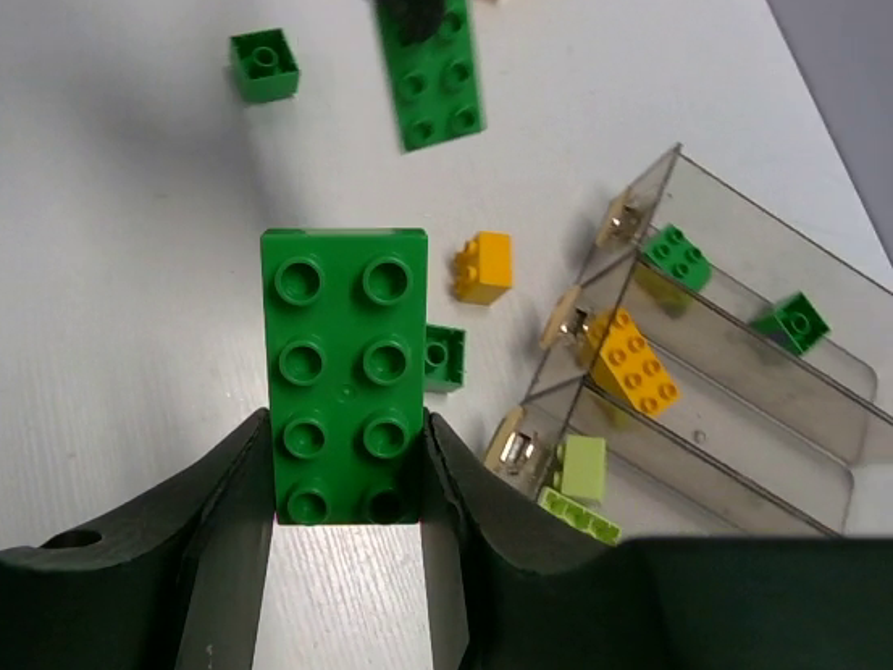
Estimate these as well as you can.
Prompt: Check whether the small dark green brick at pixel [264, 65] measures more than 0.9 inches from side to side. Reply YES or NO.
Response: YES

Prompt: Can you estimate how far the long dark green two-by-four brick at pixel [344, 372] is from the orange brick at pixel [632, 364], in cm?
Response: They're about 28.1 centimeters apart.

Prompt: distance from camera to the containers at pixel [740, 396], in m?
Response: I'd estimate 0.397 meters.

